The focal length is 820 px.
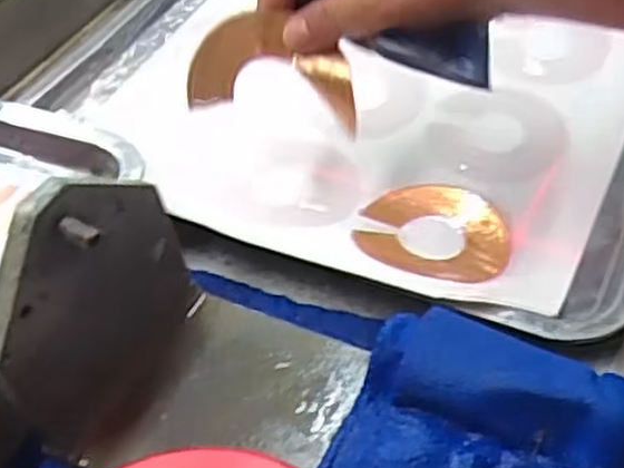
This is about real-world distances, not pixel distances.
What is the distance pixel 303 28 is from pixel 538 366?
19.5 centimetres

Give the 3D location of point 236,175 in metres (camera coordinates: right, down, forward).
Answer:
(-0.042, -0.034, 0.475)

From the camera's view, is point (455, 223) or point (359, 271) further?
point (455, 223)

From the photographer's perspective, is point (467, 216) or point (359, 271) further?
point (467, 216)

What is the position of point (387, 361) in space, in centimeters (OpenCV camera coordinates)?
(3.3, 5.6, 35.7)

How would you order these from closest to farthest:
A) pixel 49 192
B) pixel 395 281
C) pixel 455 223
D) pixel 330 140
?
pixel 49 192
pixel 395 281
pixel 455 223
pixel 330 140

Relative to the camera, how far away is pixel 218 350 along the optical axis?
402 mm

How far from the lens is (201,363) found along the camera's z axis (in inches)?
15.63

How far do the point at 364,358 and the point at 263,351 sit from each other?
4.9 cm

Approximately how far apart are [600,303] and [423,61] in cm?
14.7

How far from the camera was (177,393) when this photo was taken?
390mm

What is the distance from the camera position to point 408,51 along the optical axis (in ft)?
1.230

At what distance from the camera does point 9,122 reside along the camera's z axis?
1.485 ft

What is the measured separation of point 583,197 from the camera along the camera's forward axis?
453 millimetres

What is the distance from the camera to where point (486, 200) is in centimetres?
45.3

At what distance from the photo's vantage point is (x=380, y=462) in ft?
1.093

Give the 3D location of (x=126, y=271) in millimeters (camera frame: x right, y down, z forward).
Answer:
(-78, 16, 361)

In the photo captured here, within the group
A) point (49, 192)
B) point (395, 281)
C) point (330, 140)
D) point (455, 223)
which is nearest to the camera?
point (49, 192)

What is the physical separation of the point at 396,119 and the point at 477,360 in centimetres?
20.4

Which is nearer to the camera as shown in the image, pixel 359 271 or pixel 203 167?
pixel 359 271

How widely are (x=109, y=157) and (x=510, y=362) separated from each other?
0.739 feet

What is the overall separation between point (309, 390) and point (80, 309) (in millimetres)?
106

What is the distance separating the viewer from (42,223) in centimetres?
31.2
